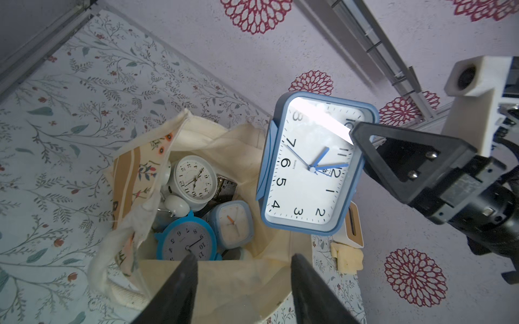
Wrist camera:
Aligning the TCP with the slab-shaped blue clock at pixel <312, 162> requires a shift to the right.
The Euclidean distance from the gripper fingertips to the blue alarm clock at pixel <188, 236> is 0.277 metres.
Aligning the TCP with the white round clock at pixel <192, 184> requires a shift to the left.
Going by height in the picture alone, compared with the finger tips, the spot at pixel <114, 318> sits lower.
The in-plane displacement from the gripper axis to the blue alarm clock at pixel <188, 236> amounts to 0.109 metres left and 0.183 metres down.
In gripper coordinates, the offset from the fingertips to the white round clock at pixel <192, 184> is 0.111 metres left, 0.118 metres down and 0.245 metres forward.
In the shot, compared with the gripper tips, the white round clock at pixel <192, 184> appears higher.
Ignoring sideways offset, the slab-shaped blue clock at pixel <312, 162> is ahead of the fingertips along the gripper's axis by 0.099 metres.
